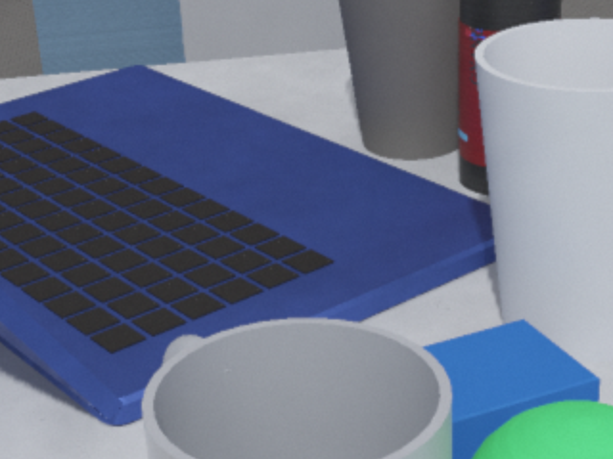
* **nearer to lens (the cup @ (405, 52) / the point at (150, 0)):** The cup @ (405, 52)
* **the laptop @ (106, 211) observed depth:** 633 mm
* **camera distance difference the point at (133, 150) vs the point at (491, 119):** 214 mm
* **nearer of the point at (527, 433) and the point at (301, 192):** The point at (527, 433)
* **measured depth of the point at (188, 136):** 718 mm
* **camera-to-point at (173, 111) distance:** 754 mm
